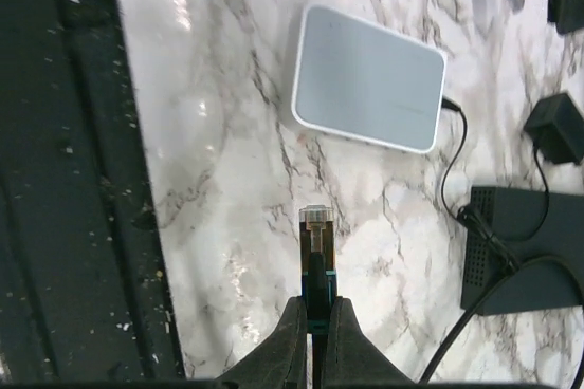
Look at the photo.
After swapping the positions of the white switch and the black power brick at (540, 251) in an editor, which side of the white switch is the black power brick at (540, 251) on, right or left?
Left.
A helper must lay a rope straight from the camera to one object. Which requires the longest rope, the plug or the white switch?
The white switch.
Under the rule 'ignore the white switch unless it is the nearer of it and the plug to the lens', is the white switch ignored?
Yes.
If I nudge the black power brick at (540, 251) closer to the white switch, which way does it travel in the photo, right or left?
Left.
